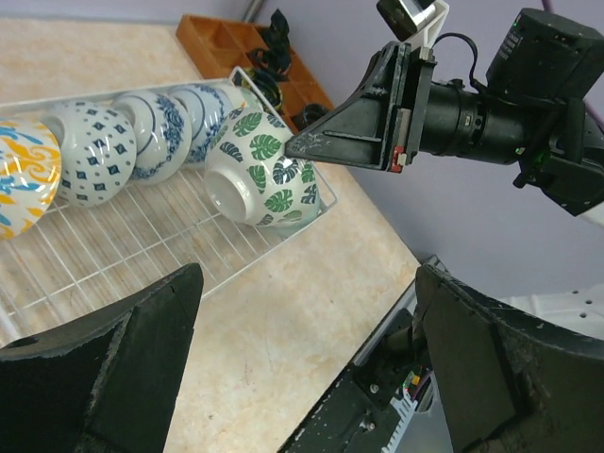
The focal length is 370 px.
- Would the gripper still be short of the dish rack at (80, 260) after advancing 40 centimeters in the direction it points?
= no
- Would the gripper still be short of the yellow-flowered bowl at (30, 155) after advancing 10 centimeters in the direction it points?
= yes
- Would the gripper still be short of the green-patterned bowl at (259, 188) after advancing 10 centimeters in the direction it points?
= yes
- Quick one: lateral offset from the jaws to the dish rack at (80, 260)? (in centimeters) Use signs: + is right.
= -26.5
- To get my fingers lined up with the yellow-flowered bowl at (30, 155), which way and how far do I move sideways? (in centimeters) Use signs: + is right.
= -24.3
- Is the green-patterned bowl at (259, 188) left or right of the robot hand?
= left
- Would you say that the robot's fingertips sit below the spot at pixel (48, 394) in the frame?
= no
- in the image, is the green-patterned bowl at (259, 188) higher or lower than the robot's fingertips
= higher
